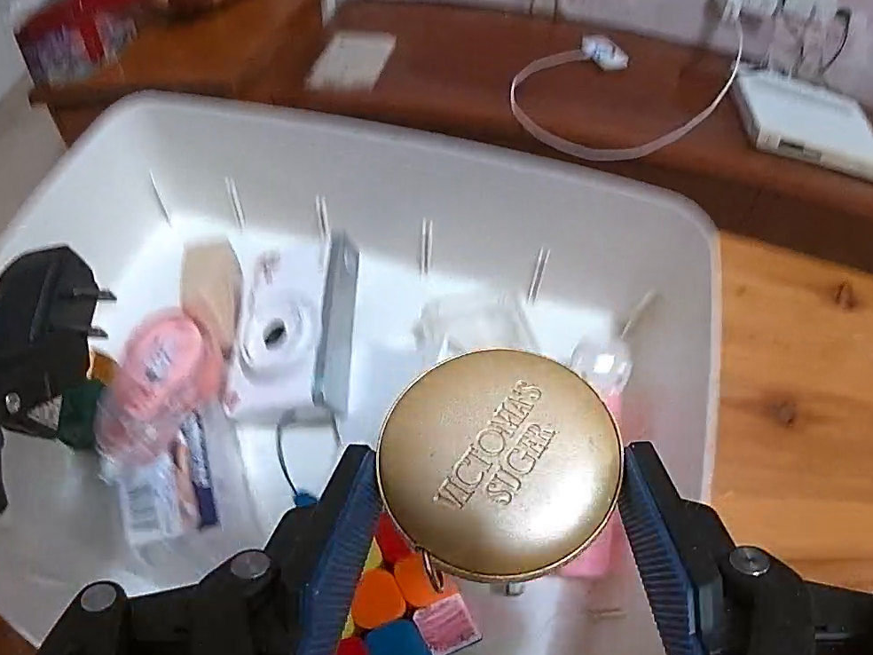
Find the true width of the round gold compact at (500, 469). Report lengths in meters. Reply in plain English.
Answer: Width-wise, the round gold compact at (500, 469) comes in at 0.051 m.
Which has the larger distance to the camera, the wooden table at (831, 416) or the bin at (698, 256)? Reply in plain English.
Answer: Comparing the wooden table at (831, 416) with the bin at (698, 256), the object at greater depth is the wooden table.
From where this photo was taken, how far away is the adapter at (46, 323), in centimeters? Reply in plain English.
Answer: Along the camera's viewing axis, the adapter at (46, 323) is 11.9 cm out.
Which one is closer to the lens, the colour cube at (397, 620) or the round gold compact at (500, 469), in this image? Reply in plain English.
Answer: Looking at the colour cube at (397, 620) and the round gold compact at (500, 469), what sits nearer the lens is the round gold compact.
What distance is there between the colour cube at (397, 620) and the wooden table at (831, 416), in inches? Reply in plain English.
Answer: The actual distance between the colour cube at (397, 620) and the wooden table at (831, 416) is close to 9.9 in.
